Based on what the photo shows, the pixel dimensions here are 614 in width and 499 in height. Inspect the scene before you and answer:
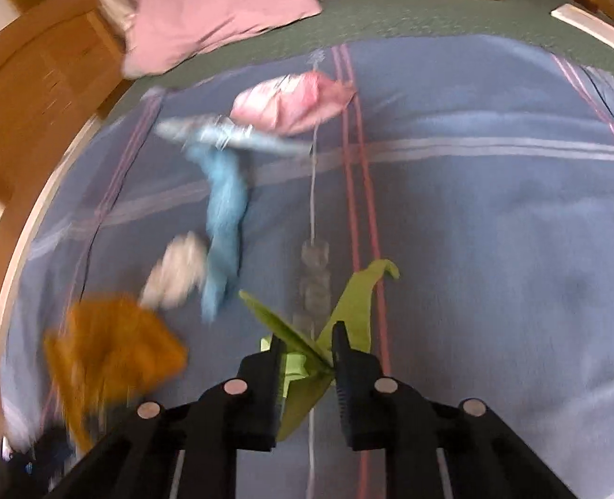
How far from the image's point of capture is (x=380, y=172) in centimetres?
22.6

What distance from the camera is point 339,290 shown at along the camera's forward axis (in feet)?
0.620

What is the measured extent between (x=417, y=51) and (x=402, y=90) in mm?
121

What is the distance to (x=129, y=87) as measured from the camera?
27.51 inches

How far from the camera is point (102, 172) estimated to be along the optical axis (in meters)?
0.391

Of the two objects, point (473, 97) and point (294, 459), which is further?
point (473, 97)

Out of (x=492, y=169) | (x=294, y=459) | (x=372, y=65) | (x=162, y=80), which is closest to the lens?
(x=294, y=459)

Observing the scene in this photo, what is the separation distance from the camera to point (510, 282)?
6.08 inches

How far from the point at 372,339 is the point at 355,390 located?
0.314 feet

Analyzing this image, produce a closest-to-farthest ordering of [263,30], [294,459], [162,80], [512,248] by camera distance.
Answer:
1. [294,459]
2. [512,248]
3. [263,30]
4. [162,80]

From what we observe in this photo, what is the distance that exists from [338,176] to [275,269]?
0.093 meters

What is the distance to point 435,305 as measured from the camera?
165 mm

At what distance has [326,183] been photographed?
0.237m

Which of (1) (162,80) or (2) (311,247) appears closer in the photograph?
(2) (311,247)

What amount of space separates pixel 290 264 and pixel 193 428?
0.158 meters

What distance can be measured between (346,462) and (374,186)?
7.66 inches

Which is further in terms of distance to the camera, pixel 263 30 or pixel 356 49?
pixel 263 30

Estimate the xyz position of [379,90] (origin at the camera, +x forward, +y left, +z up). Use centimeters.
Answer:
(28.4, -8.0, 17.8)

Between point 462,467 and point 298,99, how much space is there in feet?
0.890

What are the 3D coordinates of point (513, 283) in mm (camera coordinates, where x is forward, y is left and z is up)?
(153, -134, -21)

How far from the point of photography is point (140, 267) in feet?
0.836

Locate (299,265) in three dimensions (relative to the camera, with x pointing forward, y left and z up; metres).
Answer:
(0.207, 0.006, -0.012)

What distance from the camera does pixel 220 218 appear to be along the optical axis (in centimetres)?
22.8
